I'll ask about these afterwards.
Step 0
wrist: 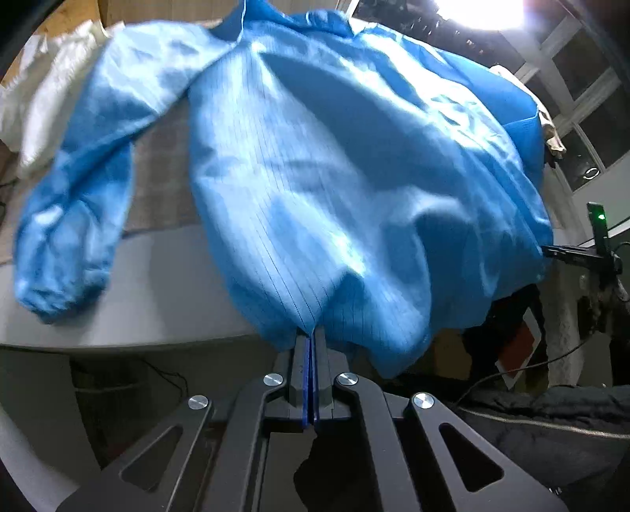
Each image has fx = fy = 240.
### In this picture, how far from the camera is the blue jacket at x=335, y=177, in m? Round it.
Approx. 0.17 meters

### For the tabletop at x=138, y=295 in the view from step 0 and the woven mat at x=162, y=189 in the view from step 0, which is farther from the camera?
The woven mat

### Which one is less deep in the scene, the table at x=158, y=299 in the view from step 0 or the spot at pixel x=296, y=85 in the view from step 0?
The table at x=158, y=299 in the view from step 0

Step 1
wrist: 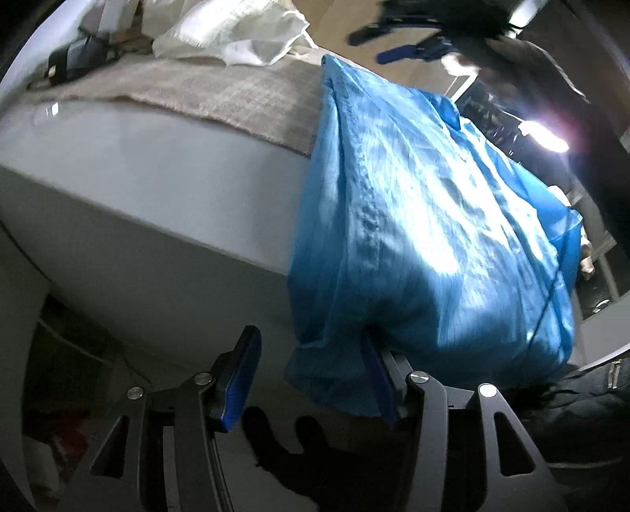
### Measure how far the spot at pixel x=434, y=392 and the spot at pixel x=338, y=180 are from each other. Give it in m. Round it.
Approx. 0.09 meters

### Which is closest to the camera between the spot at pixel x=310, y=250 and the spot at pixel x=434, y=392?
The spot at pixel x=434, y=392

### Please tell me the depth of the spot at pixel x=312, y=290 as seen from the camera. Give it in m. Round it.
Approx. 0.10 meters

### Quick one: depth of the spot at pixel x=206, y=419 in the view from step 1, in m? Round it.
Approx. 0.06 meters

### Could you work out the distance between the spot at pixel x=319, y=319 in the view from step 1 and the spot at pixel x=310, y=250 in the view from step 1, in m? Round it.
Approx. 0.03 meters

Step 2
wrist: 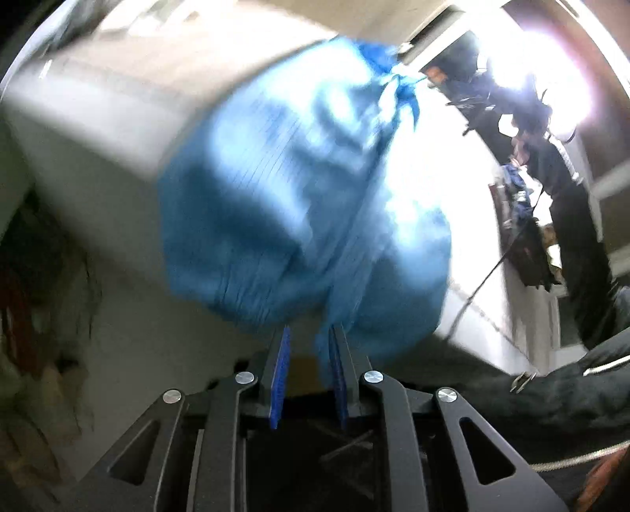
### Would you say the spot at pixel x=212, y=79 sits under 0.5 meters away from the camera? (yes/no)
Yes

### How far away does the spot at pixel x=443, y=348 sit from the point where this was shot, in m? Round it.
Approx. 0.26 meters

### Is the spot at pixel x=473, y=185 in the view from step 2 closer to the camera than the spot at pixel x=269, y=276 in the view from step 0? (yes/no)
No

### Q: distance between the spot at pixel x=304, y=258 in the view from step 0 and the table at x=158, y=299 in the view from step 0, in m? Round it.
Approx. 0.09 meters

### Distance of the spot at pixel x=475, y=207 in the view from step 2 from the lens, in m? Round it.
Approx. 0.41 meters

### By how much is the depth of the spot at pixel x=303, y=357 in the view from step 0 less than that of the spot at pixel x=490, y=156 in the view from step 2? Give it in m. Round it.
0.59 meters

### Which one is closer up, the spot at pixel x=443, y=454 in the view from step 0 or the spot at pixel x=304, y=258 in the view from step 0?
The spot at pixel x=443, y=454 in the view from step 0

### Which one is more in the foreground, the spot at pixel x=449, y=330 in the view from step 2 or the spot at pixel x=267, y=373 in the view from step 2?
The spot at pixel x=267, y=373 in the view from step 2

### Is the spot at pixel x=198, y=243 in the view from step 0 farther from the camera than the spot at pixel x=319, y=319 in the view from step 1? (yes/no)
Yes

